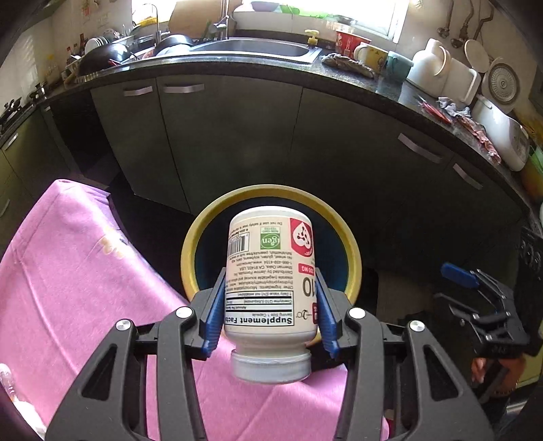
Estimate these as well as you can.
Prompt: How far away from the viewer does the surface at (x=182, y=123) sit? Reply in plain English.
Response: Roughly 526 millimetres.

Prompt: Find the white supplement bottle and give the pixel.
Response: (x=270, y=282)

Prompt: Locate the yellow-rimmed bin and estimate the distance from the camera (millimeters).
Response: (x=272, y=193), 316 millimetres

